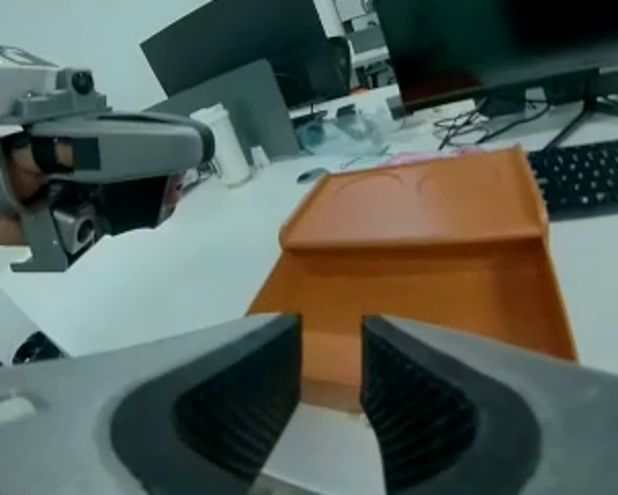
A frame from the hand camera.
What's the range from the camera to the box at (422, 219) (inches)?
approximately 10.9 inches
